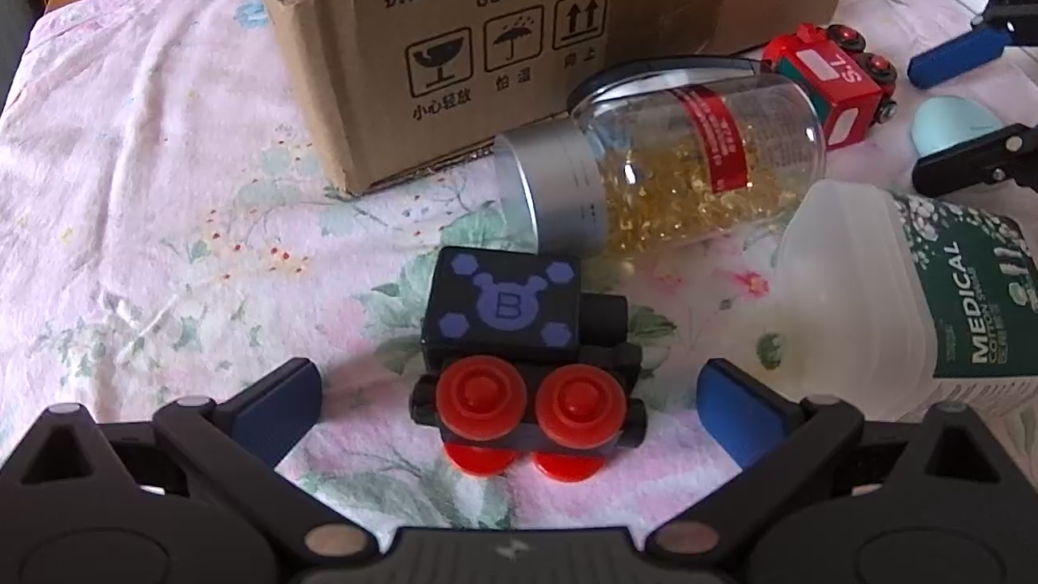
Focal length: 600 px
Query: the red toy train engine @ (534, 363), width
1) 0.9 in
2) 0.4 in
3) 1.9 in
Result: 3) 1.9 in
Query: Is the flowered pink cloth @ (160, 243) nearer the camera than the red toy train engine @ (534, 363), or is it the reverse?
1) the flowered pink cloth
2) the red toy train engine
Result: 2) the red toy train engine
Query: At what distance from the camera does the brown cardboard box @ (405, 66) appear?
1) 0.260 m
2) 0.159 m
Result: 2) 0.159 m
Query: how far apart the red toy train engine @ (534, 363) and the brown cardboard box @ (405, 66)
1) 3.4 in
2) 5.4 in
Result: 1) 3.4 in
